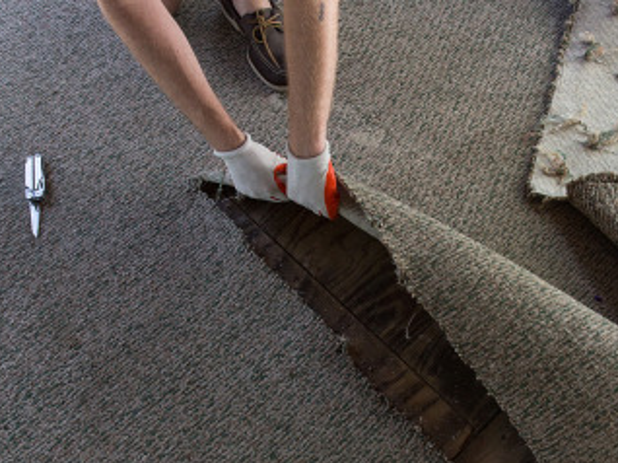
Quick one: is the work glove at (309,181) under 0.66 feet wide? Yep.
How far off is the work glove at (309,181) from whoever took this picture in feet? A rough figure will do. Judging by eye, the work glove at (309,181) is 4 feet from the camera.
